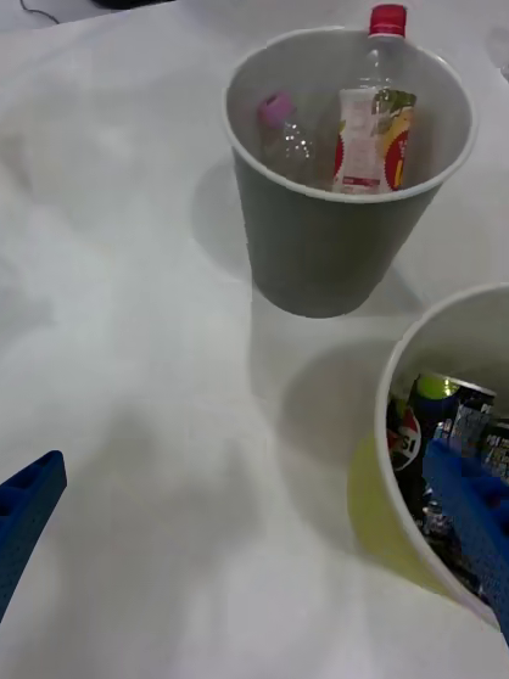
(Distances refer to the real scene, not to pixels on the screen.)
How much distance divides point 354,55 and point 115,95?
1.394 ft

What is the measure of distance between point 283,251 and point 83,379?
0.26m

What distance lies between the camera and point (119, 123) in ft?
2.24

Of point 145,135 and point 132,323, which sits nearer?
point 132,323

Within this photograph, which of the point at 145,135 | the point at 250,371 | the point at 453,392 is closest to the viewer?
the point at 453,392

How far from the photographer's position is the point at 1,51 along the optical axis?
74.8cm

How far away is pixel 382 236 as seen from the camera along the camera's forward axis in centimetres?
39.2

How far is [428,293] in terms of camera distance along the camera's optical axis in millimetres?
569

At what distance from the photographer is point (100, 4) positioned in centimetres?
201.7

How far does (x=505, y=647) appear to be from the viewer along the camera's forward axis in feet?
1.37

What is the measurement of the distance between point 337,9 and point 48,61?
0.50 m

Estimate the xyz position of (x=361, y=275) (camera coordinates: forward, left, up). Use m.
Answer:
(0.463, -0.102, 0.062)

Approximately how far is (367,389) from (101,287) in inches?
12.81

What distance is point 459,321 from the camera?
1.057 ft

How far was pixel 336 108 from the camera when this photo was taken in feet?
1.53

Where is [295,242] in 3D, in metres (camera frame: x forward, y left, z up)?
(0.410, -0.035, 0.083)

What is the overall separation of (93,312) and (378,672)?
44.7 cm

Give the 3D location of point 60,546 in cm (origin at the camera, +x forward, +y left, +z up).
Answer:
(43.9, 17.9, -19.2)

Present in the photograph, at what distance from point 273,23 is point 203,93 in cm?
21.2

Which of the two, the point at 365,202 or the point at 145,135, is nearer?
the point at 365,202

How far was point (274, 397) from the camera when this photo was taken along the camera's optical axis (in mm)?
509

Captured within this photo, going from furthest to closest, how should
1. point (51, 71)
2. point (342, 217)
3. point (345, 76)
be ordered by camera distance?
point (51, 71) > point (345, 76) > point (342, 217)
